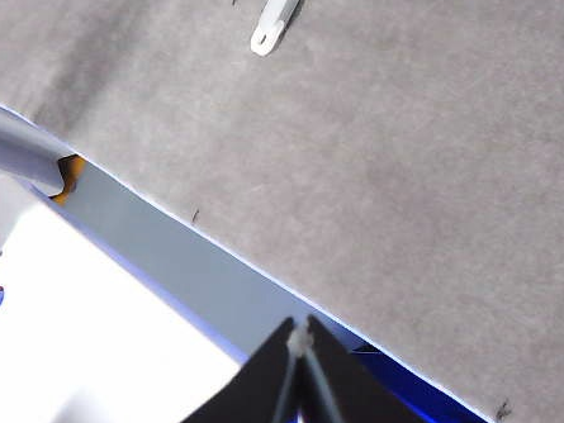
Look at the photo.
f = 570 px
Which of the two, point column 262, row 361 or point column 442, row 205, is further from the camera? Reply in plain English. Point column 442, row 205 is more distant.
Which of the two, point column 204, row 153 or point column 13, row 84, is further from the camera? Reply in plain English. Point column 13, row 84 is more distant.
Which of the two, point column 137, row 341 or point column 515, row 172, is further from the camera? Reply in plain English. Point column 137, row 341 is more distant.
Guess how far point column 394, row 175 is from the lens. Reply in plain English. 0.307 metres from the camera.
